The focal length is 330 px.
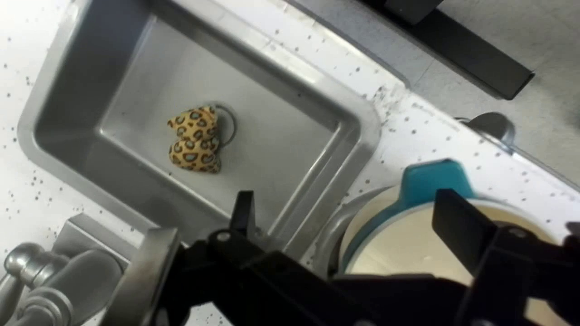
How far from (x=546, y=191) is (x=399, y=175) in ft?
0.33

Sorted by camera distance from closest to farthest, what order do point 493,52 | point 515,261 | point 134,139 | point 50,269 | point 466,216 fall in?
point 515,261 → point 466,216 → point 50,269 → point 134,139 → point 493,52

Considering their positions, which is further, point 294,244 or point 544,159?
point 544,159

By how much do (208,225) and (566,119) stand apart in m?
0.85

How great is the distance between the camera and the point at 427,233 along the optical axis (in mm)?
214

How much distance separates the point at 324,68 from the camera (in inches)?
9.63

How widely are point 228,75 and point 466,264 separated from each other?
0.873 feet

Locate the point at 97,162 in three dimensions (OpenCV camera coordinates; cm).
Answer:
(-18.8, -0.1, 32.5)

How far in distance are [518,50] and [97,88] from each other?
0.84 meters

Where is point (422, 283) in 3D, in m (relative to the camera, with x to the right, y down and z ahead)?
(0.037, 0.034, 0.093)

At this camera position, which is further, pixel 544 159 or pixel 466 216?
pixel 544 159

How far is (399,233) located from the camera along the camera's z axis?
0.21 metres

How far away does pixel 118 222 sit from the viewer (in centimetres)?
29.2

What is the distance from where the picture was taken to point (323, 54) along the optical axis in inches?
9.56

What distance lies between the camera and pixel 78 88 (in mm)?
297

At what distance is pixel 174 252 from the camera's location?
0.10 metres

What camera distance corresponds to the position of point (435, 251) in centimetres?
21.9

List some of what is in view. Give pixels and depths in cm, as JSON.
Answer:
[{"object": "leopard-print toy", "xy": [194, 140], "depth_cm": 30.4}]
